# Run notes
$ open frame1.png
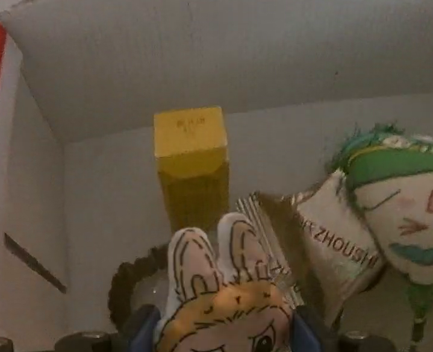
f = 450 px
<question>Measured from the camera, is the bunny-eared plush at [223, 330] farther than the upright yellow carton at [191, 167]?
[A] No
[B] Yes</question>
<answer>[A] No</answer>
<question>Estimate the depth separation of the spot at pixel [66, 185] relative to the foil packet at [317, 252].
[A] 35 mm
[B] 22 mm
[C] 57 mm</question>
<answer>[C] 57 mm</answer>
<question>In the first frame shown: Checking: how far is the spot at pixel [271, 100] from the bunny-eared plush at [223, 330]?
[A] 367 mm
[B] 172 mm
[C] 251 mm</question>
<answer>[B] 172 mm</answer>
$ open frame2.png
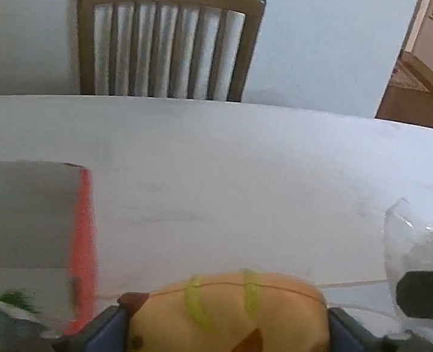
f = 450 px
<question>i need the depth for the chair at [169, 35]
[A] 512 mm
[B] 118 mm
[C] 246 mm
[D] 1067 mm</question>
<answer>[D] 1067 mm</answer>
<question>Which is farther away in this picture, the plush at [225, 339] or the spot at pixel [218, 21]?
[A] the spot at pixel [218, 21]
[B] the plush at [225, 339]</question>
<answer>[A] the spot at pixel [218, 21]</answer>
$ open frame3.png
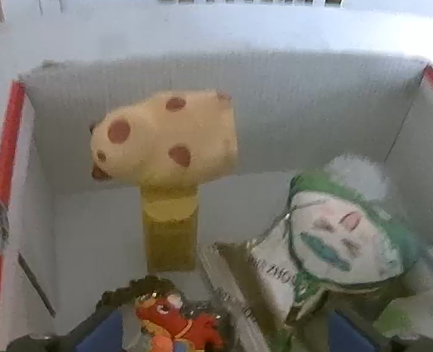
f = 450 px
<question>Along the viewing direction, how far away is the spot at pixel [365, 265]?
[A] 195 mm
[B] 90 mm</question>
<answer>[A] 195 mm</answer>
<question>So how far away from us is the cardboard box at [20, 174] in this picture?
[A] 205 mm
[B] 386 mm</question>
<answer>[A] 205 mm</answer>
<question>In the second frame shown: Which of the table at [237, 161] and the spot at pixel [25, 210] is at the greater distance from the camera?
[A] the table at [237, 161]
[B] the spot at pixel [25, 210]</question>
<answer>[A] the table at [237, 161]</answer>
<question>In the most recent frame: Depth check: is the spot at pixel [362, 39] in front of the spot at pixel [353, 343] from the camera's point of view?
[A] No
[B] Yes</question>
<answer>[A] No</answer>
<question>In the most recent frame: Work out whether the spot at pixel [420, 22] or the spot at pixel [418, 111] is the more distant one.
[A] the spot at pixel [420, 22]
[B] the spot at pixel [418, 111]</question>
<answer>[A] the spot at pixel [420, 22]</answer>
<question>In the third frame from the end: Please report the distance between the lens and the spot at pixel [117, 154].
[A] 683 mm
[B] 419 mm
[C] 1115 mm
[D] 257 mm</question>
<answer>[D] 257 mm</answer>
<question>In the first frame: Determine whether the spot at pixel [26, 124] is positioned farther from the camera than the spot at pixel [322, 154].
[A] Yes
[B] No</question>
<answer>[B] No</answer>
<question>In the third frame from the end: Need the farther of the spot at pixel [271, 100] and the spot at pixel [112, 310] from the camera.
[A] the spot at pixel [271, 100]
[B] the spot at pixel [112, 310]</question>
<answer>[A] the spot at pixel [271, 100]</answer>
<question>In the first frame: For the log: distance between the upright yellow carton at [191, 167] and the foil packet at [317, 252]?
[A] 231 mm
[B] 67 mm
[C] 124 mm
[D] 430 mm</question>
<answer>[B] 67 mm</answer>
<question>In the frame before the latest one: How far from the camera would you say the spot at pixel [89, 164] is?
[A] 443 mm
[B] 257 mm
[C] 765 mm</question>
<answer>[A] 443 mm</answer>
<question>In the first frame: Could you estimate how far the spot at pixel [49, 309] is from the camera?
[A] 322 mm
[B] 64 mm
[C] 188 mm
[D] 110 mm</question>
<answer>[C] 188 mm</answer>
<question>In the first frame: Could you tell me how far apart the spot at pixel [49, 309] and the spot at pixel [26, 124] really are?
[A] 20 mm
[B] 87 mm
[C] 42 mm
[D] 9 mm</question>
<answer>[B] 87 mm</answer>
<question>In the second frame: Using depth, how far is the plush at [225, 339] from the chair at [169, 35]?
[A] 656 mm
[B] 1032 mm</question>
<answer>[B] 1032 mm</answer>
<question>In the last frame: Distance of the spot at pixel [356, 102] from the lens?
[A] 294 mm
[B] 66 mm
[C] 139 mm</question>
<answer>[A] 294 mm</answer>
